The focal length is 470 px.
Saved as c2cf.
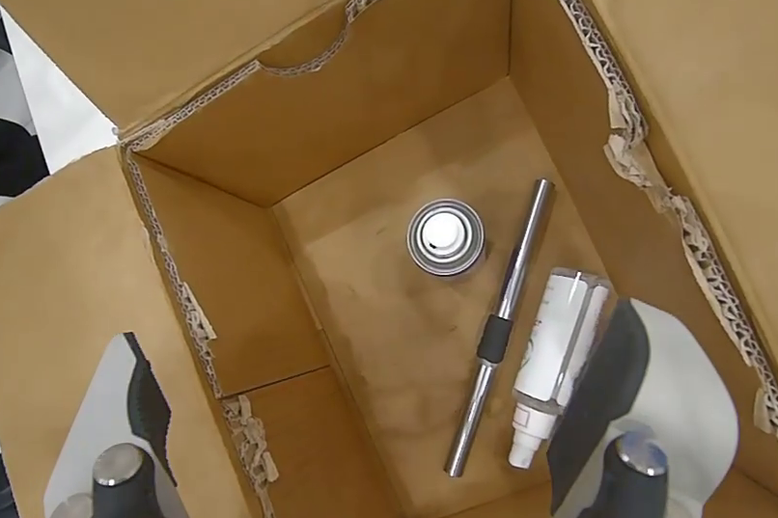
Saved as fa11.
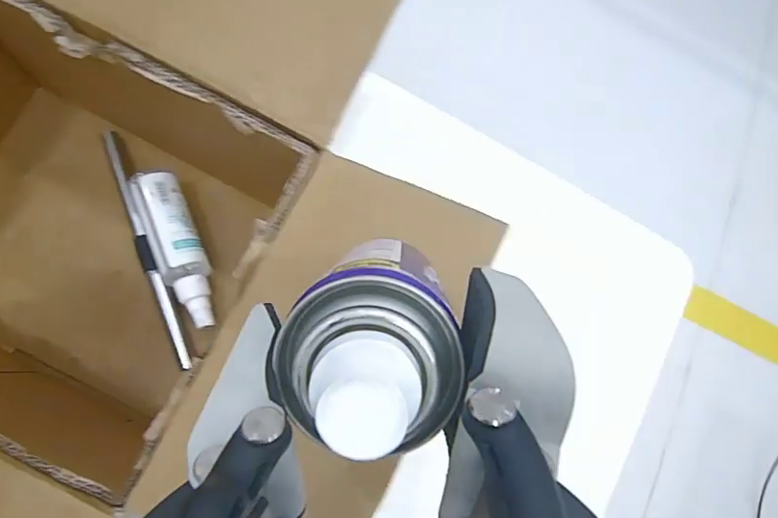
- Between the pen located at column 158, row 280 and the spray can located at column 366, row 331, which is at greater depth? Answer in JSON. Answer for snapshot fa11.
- {"answer": "pen"}
